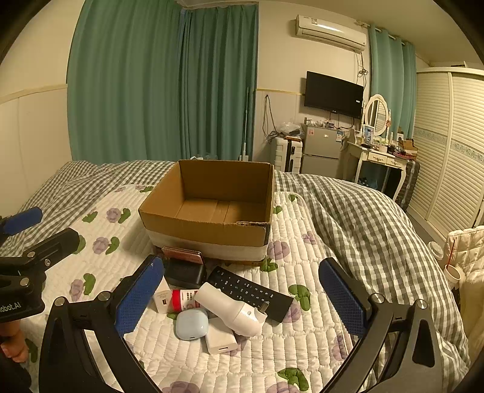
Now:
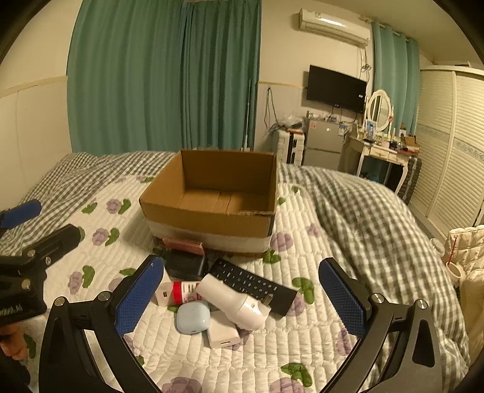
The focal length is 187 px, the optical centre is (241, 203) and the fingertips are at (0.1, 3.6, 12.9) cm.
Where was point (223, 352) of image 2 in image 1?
[221, 357]
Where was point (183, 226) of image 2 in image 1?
[181, 236]
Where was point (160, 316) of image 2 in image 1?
[159, 323]
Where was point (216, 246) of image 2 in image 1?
[213, 255]
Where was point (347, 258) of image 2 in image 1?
[343, 264]
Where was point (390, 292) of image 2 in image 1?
[386, 297]
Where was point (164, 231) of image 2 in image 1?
[163, 240]
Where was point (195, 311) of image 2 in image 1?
[193, 318]
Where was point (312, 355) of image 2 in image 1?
[309, 360]
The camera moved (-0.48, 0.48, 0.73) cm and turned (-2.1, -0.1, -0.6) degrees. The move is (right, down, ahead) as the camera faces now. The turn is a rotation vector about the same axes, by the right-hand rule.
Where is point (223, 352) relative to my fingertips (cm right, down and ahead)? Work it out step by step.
Same point in image 1: (221, 357)
Lens distortion: too large to triangulate
Estimated depth ≈ 19.0 cm
Right of the camera ≈ -2.4 cm
Down from the camera ≈ 19.9 cm
Offset = (right, down, depth) - fingertips = (-2.4, 19.9, 19.0) - (0.1, 3.6, 12.9) = (-2.5, 16.3, 6.1) cm
Between the fingers? no
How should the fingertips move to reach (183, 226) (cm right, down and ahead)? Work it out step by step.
Same point in image 1: (181, 236)
Lens distortion: small
Corrected for the turn = (181, 236) rotated by (2.1, 0.1, 0.6) degrees = (181, 228)
Shift in x = 181 - 183 = -2 px, too small to triangulate
Estimated depth ≈ 28.1 cm
Right of the camera ≈ -9.1 cm
Down from the camera ≈ 3.7 cm
Offset = (right, down, depth) - fingertips = (-9.1, 3.7, 28.1) - (0.1, 3.6, 12.9) = (-9.2, 0.1, 15.2) cm
Between the fingers? no
